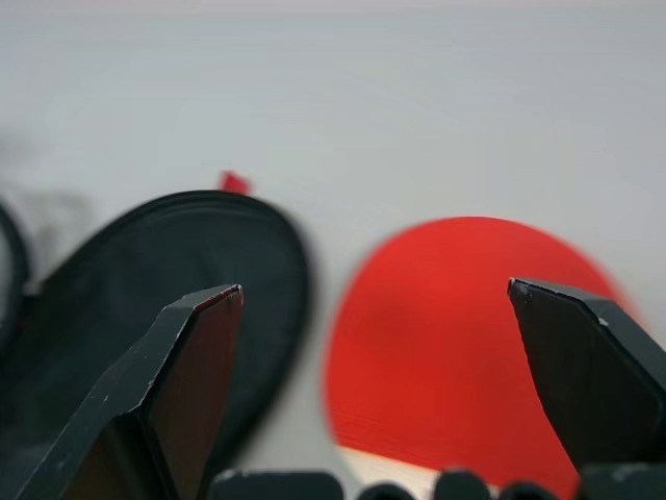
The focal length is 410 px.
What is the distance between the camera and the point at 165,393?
6.2 centimetres

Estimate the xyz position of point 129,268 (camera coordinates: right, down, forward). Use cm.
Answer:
(-12.2, 1.2, 25.1)

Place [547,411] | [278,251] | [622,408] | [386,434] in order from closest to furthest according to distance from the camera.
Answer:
[622,408], [547,411], [386,434], [278,251]

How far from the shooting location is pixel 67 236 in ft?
0.923

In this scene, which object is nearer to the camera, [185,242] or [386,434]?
[386,434]

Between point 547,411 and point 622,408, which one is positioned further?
point 547,411

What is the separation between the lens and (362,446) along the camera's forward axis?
6.86 inches

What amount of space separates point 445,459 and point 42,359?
21.7 cm

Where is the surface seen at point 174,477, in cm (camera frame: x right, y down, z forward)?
(-2.4, 3.5, 6.3)

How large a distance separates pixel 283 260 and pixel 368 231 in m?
0.053

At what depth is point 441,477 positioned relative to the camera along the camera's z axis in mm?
57

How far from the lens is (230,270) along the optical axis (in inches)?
9.30

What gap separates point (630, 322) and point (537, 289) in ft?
0.072

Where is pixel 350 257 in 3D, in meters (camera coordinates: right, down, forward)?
(0.013, 0.005, 0.235)

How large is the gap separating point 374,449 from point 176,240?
16.8cm

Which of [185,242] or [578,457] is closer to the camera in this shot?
[578,457]

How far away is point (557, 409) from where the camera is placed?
8.1cm

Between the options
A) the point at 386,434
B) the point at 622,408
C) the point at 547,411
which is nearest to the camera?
the point at 622,408

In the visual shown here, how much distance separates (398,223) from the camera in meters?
0.244

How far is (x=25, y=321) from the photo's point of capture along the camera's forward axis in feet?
0.786

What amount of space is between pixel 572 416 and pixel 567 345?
13 millimetres

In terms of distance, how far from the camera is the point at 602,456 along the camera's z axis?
0.068 m
